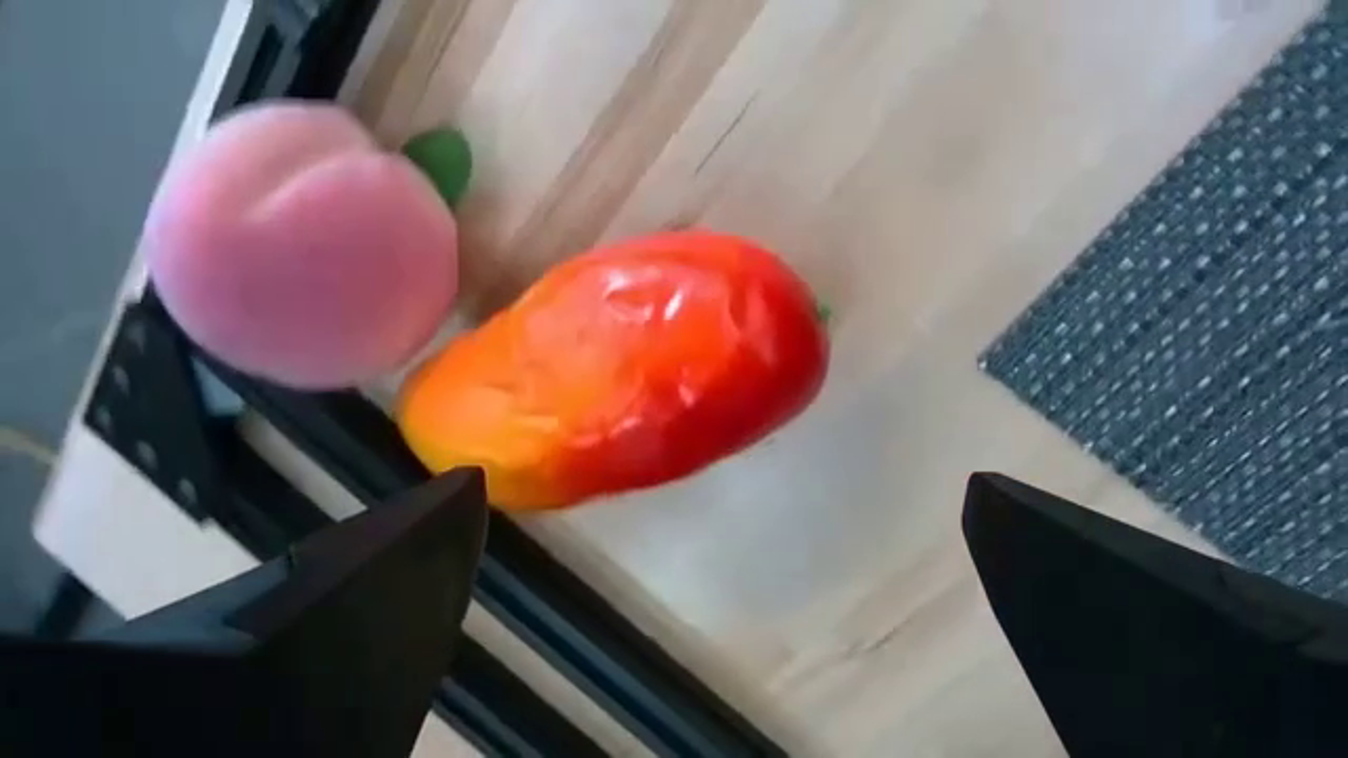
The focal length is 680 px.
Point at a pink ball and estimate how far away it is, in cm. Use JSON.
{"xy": [306, 241], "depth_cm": 15.9}
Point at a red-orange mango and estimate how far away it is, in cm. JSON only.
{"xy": [622, 369], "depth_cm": 15.0}
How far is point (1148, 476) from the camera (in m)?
0.173
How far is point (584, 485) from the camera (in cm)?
16.0
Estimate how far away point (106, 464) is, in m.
0.255
